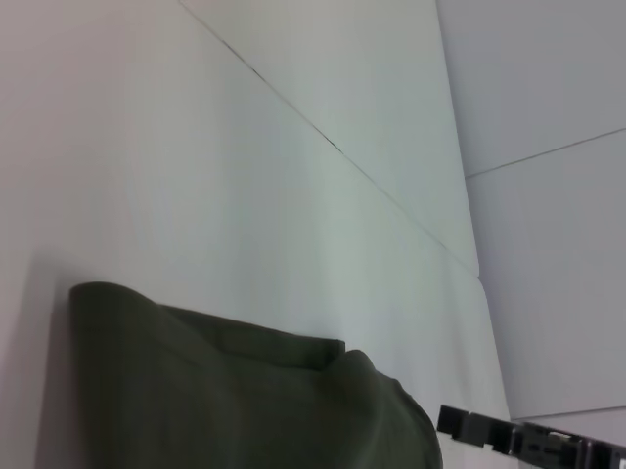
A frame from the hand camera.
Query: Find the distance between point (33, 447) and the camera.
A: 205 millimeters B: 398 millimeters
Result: A
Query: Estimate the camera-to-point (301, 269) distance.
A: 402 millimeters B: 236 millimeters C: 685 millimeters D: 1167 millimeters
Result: A
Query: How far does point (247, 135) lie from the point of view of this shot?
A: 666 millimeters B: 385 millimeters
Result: B
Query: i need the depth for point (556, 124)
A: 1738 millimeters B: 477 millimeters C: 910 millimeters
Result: C
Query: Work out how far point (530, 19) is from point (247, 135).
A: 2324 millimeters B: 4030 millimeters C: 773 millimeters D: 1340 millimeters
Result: C
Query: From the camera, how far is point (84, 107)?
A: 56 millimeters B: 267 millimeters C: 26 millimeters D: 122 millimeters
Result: B
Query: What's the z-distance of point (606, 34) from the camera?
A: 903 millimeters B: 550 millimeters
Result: A
